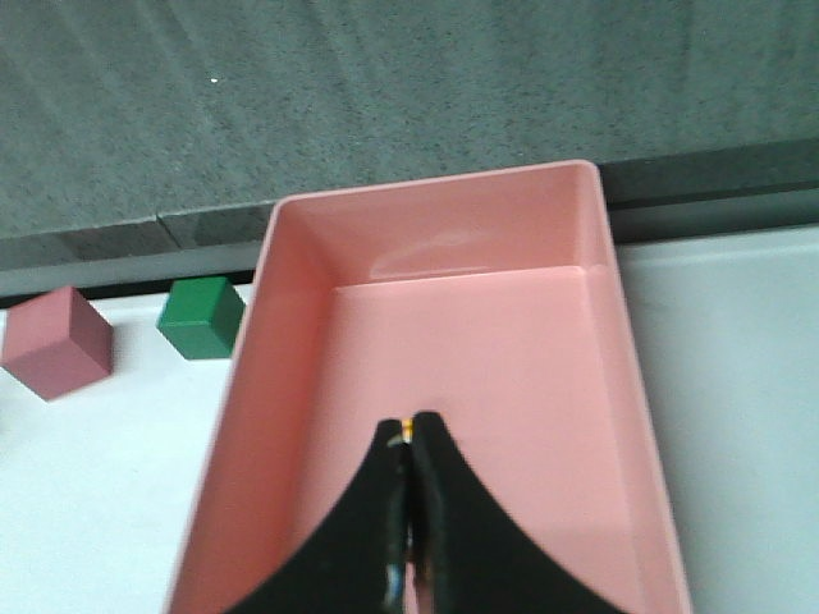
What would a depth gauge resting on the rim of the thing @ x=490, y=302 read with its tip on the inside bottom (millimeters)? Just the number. 99
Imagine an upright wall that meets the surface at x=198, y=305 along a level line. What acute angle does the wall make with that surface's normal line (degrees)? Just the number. 1
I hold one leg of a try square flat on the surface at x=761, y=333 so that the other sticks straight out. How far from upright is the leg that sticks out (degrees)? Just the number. 0
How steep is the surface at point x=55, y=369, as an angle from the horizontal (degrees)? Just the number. 89
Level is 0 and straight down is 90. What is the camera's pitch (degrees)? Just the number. 49
